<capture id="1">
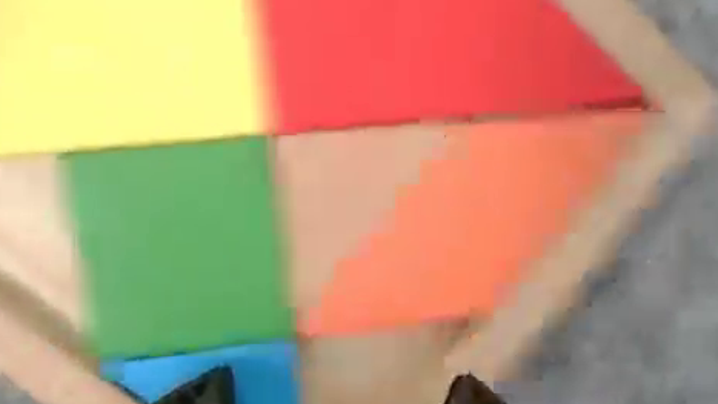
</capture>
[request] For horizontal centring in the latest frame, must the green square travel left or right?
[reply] Right
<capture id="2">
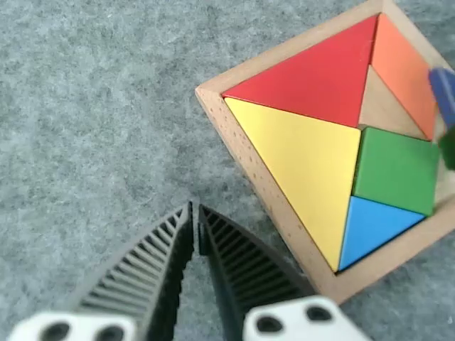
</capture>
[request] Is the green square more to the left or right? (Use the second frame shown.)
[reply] Right
